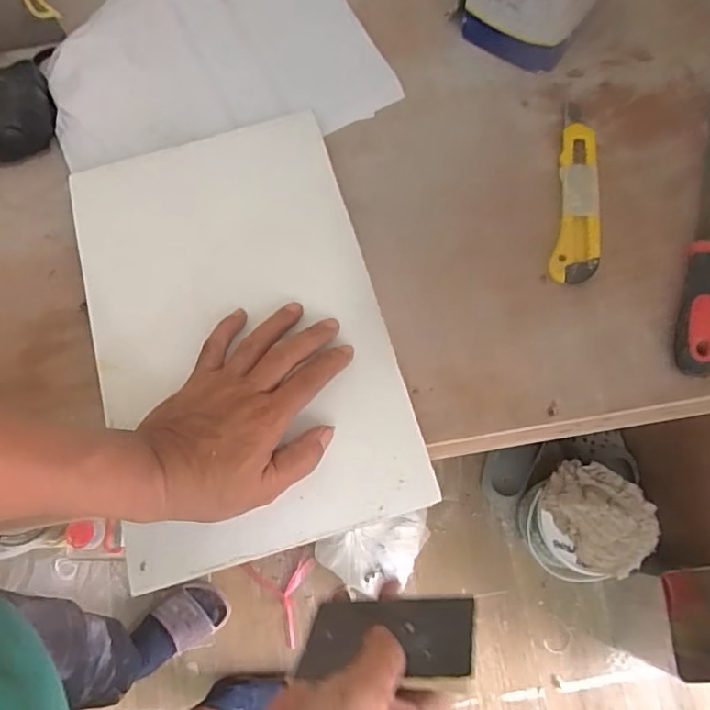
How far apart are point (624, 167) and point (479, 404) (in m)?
0.243

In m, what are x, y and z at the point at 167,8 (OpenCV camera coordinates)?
(-0.171, -0.316, 0.516)

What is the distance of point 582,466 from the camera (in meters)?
0.944

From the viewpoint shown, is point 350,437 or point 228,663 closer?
point 350,437

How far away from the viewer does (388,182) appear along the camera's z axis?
47.7cm

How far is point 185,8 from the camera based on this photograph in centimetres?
51.7

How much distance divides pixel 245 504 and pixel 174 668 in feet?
2.901

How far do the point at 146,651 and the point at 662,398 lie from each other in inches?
38.53

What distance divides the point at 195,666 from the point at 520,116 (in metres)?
1.069

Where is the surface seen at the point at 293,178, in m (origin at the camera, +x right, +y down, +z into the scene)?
(-0.051, -0.146, 0.468)

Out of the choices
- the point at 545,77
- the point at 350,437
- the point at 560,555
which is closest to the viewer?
the point at 350,437

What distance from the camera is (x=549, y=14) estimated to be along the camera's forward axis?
451 millimetres

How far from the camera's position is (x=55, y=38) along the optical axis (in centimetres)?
52.9

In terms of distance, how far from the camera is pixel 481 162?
0.478 m

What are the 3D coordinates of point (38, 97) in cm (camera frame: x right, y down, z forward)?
(-27.1, -22.0, 48.4)

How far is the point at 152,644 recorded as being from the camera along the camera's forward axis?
1.015m

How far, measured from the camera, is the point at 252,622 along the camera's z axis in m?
1.081

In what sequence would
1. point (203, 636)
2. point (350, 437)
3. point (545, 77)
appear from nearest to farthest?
1. point (350, 437)
2. point (545, 77)
3. point (203, 636)

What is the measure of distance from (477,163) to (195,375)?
0.953ft

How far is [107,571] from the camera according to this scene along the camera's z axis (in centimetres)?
112.9

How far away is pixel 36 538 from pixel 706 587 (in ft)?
3.884

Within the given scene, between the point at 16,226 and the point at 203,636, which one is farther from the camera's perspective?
the point at 203,636

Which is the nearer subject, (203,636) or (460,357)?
(460,357)
